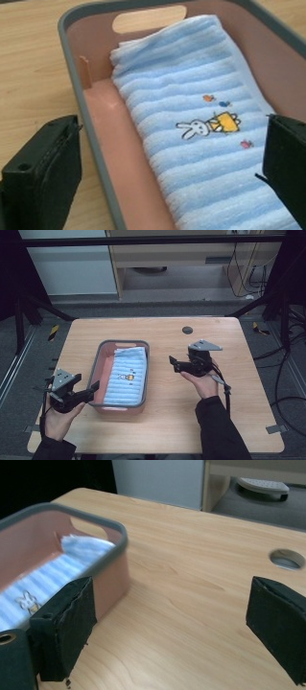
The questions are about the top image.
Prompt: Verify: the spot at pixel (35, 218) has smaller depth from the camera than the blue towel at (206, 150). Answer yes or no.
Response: Yes

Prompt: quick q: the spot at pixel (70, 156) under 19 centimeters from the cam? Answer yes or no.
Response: Yes

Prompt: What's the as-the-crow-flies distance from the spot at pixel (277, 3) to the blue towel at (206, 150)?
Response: It's about 361 millimeters.

